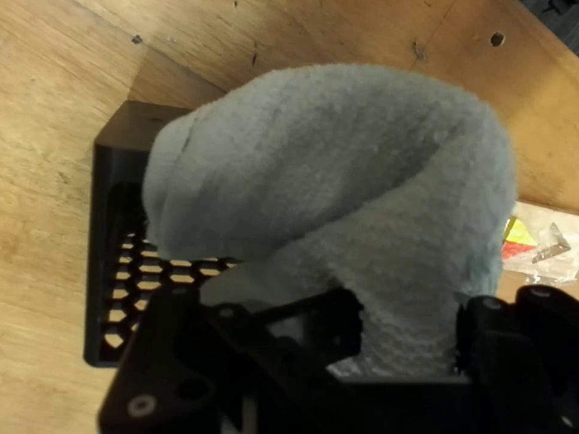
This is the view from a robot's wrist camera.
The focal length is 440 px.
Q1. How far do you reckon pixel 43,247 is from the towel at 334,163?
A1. 8.3 inches

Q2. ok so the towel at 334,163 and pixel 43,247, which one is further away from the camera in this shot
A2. pixel 43,247

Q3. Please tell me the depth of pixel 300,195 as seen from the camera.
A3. 5.5 inches

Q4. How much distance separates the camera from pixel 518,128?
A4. 12.7 inches

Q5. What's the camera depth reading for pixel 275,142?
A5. 5.4 inches

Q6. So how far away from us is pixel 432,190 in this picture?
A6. 5.2 inches

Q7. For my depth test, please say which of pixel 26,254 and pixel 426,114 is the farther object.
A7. pixel 26,254

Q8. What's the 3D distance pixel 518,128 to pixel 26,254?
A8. 13.4 inches

